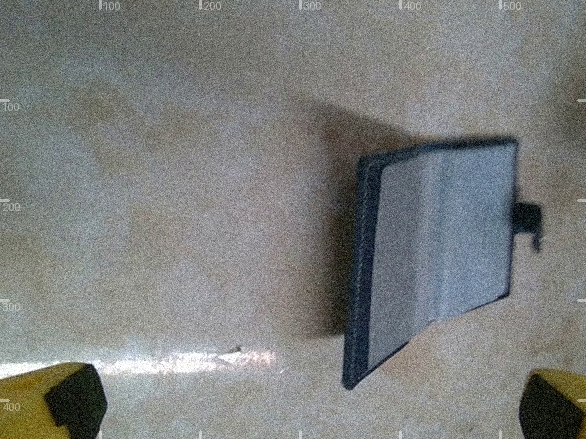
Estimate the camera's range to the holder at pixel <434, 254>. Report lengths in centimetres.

22.9

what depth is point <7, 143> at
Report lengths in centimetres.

13.2

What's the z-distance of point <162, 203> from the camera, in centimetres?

16.0

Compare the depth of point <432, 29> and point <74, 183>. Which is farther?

point <432, 29>

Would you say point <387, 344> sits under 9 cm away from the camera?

no

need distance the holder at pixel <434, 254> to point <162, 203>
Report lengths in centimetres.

14.3

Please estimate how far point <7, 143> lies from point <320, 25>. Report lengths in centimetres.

12.3

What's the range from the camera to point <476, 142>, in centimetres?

24.3

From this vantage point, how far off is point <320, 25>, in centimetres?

18.0

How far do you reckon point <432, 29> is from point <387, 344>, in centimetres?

15.6

